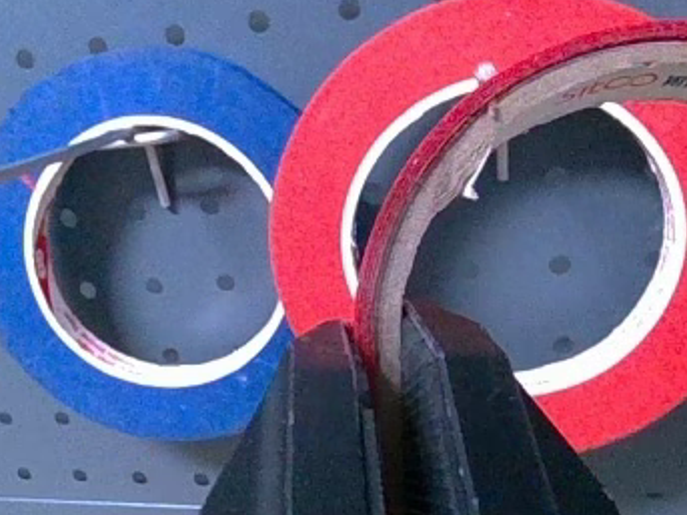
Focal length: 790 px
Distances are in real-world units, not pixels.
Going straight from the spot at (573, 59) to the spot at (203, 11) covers 13.9 cm.
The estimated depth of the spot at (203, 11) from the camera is 20.8 cm.
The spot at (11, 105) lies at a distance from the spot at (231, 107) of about 7.2 cm.
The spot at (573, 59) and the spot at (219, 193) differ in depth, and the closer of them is the spot at (573, 59).
